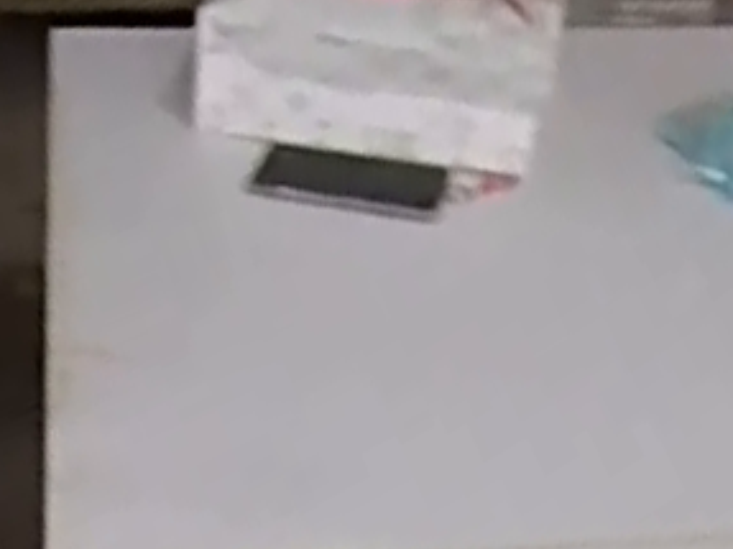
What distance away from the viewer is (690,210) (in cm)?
140.9

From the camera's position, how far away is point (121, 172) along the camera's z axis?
1.39 m

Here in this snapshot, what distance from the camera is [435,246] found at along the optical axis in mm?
1401

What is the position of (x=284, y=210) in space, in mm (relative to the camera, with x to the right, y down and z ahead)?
(-68, -53, 1356)

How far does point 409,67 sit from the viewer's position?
1.35 meters

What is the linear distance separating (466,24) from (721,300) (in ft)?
1.12

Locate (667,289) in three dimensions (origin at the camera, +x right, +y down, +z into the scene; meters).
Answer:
(0.270, 0.014, 1.451)

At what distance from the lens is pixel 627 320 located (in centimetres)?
145.8

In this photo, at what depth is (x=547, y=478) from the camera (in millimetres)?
1502

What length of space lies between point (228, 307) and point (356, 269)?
11.6 centimetres

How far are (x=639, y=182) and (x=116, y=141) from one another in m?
0.46

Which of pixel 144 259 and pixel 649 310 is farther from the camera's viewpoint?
pixel 649 310

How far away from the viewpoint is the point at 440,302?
56.21 inches

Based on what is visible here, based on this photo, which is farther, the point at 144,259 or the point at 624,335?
the point at 624,335

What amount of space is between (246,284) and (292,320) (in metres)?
0.06

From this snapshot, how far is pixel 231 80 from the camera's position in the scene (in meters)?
1.43

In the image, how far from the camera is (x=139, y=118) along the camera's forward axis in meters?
1.45

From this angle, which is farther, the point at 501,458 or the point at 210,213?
the point at 501,458

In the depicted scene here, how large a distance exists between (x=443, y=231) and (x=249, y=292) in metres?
0.17

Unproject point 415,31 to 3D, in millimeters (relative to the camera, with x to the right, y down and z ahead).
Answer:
(41, -207, 1382)

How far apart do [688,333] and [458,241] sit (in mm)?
236
